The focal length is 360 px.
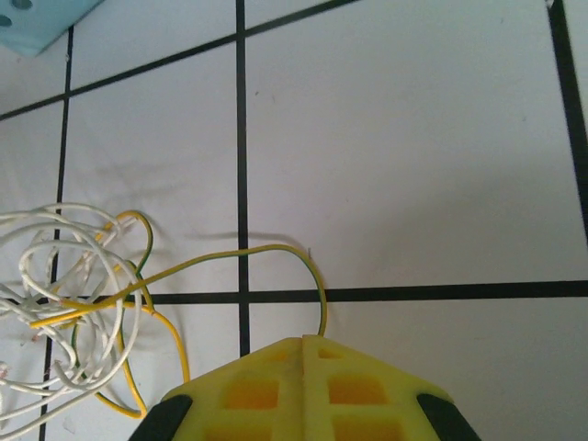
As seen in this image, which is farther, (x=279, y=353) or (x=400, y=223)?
(x=400, y=223)

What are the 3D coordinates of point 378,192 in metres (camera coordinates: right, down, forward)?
(0.026, -0.010, 0.111)

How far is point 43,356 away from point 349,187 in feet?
0.501

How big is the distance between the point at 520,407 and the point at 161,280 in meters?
0.121

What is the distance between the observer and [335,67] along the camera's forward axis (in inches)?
4.82

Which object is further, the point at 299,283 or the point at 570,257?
the point at 299,283

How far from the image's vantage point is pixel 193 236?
13.6 centimetres

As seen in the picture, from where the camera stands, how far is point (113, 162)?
0.520 ft

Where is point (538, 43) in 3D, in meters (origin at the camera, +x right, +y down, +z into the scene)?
(0.068, -0.050, 0.099)

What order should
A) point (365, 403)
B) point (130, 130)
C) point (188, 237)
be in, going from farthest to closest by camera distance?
point (130, 130)
point (188, 237)
point (365, 403)

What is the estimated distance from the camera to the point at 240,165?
13.2 cm

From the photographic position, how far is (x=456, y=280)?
99mm

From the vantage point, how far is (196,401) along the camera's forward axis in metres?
0.063

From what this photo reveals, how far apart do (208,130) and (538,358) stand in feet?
0.419

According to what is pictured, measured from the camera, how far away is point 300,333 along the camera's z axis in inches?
4.51

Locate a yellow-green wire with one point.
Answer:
(276,247)

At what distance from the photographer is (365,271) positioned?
10.9cm

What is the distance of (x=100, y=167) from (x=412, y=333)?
0.145m
